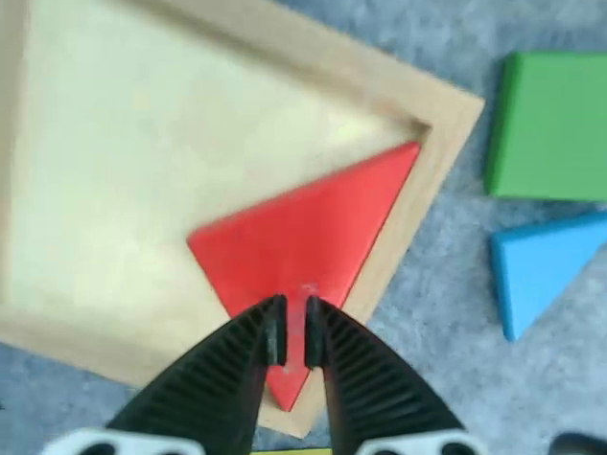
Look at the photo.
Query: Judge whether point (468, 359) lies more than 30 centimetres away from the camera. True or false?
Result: false
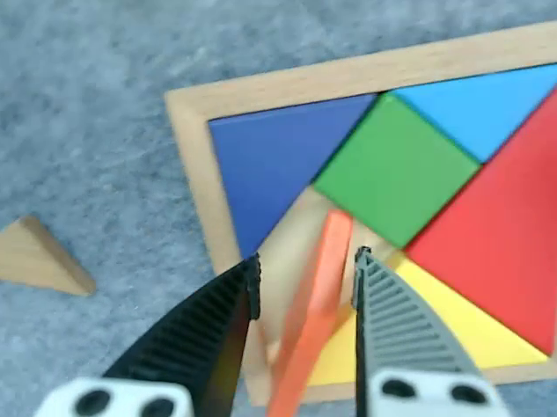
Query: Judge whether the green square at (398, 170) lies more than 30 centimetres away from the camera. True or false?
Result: false
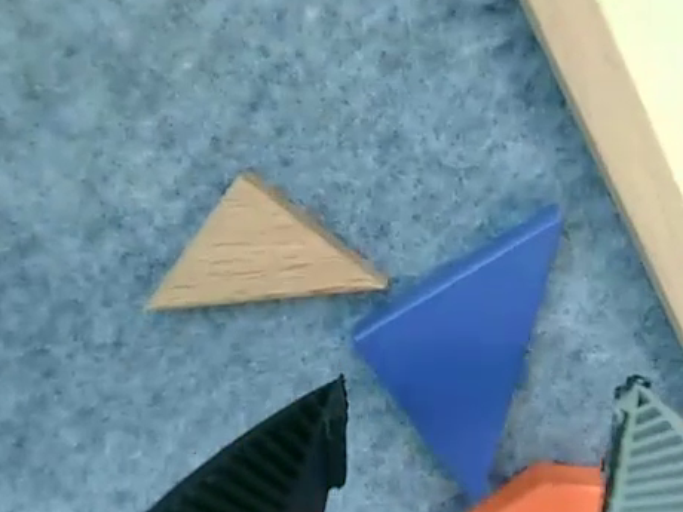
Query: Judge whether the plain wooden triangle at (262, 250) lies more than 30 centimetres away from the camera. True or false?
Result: false
